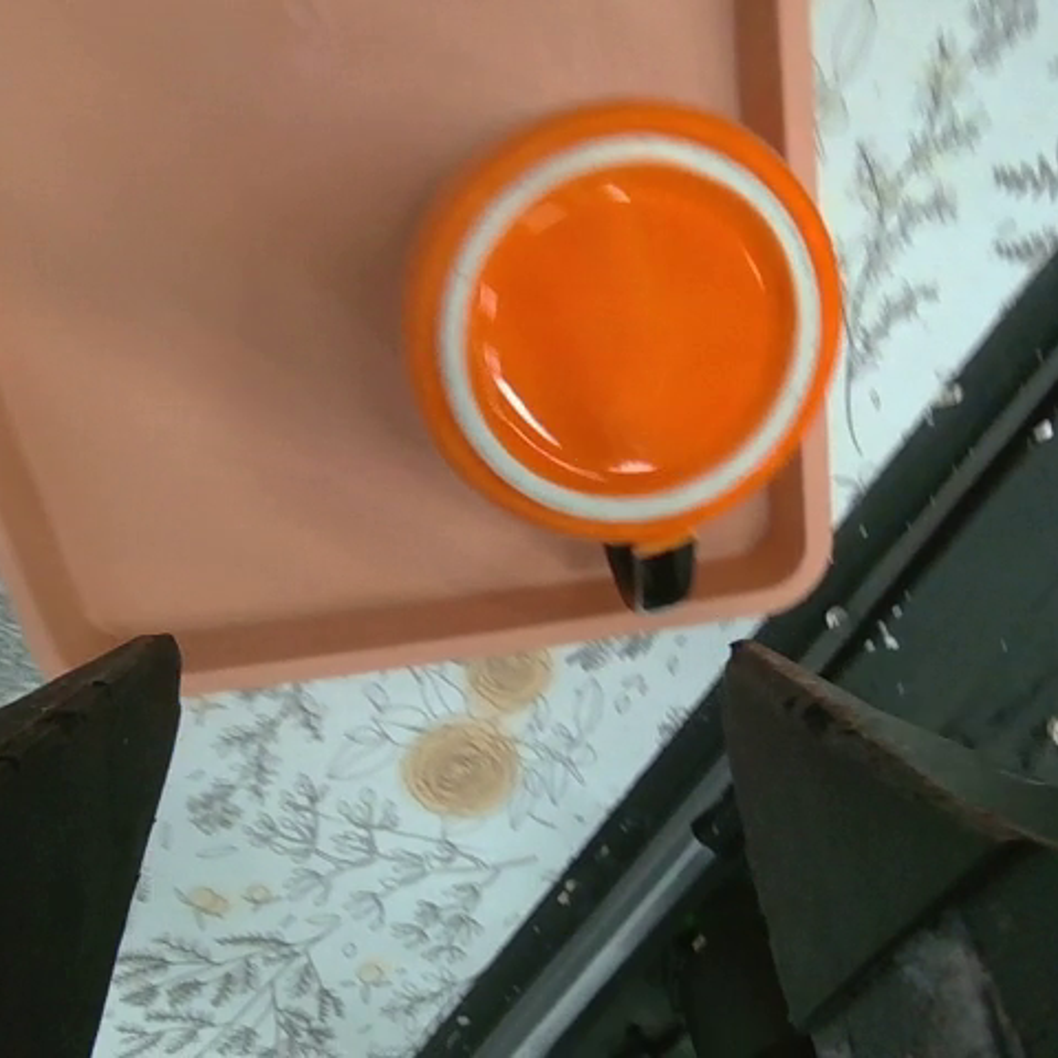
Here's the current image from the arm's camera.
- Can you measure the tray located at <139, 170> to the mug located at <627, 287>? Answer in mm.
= 141
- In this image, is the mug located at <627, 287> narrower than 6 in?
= yes
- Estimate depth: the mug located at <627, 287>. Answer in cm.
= 17.3
